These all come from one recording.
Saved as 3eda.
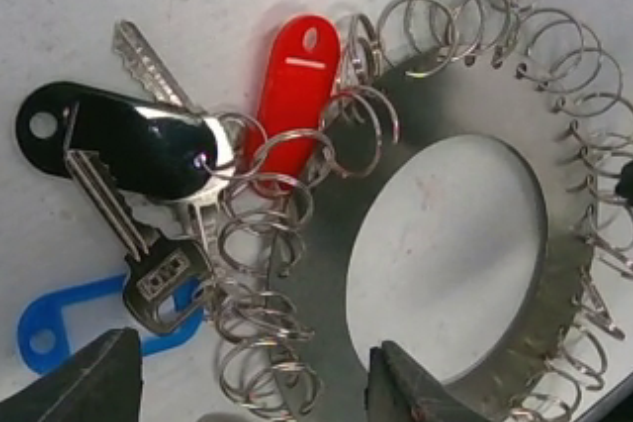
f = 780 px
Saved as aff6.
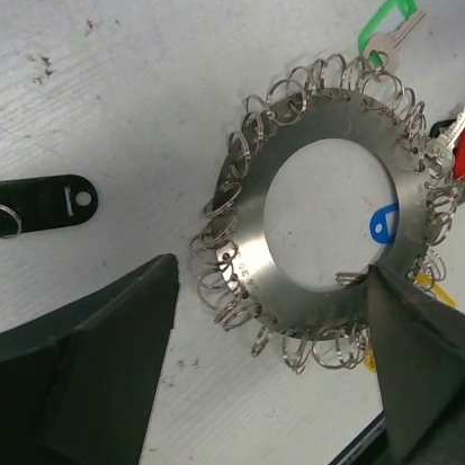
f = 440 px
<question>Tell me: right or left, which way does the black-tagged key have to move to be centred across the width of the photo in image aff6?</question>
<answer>Right</answer>
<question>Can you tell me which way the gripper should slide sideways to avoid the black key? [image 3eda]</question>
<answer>Right</answer>
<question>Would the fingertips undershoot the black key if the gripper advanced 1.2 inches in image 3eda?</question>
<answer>Yes</answer>
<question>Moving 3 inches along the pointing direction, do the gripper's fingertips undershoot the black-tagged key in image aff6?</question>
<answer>No</answer>
